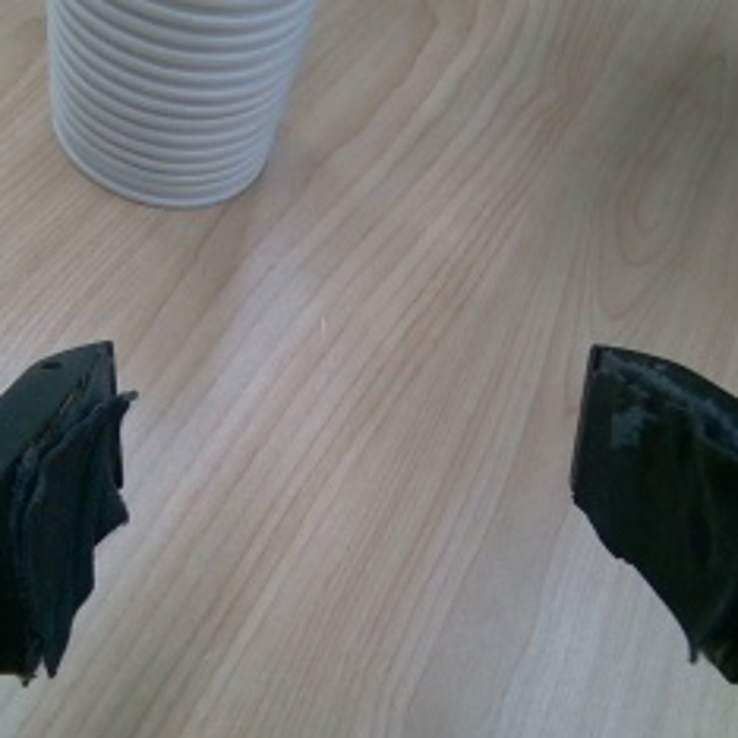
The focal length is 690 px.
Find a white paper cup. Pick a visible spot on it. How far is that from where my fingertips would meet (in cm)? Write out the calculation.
Where the fingertips would meet: pixel (341, 390), depth ≈ 11.2 cm
White paper cup: pixel (171, 70), depth ≈ 17.3 cm
Ahead = object depth - fingertip depth = 17.3 - 11.2 = 6.1 cm
Right of the fingertips ≈ -3.7 cm
Down from the fingertips ≈ -8.0 cm
Total distance = √(ahead² + right² + down²) = √(6.1² + (-3.7)² + (-8.0)²) = 10.7 cm
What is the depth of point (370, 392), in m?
0.202
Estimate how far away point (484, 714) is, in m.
0.168
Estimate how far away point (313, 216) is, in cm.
22.8
